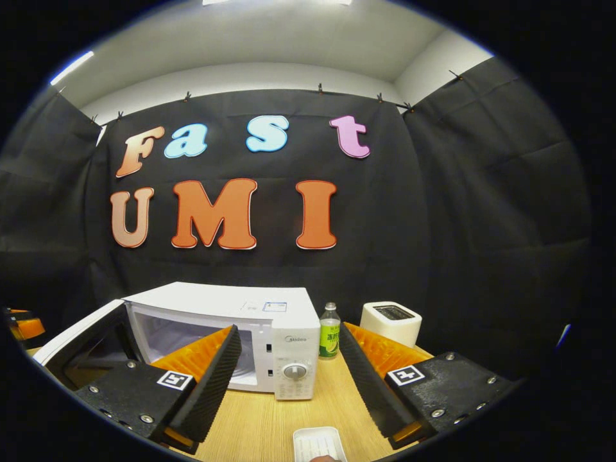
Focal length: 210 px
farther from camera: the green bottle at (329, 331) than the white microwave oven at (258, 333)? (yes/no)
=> Yes
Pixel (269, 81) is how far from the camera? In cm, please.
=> About 94.5 centimeters
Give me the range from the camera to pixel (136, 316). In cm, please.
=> About 26.5 centimeters
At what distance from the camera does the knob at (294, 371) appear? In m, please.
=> About 0.266 meters
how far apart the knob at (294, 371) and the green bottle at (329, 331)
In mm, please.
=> About 226 millimeters
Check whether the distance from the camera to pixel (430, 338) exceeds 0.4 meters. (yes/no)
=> Yes
